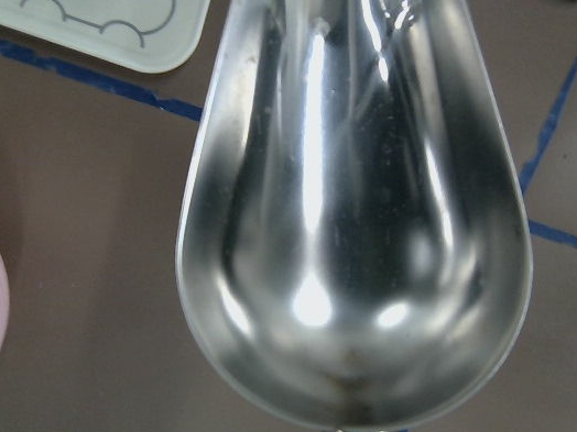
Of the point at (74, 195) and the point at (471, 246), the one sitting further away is the point at (74, 195).
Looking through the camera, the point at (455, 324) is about 148 millimetres away.
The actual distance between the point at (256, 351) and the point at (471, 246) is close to 75 millimetres.
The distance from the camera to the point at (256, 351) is 144 millimetres.
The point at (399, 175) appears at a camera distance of 167 millimetres.
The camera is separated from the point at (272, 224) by 165 millimetres.
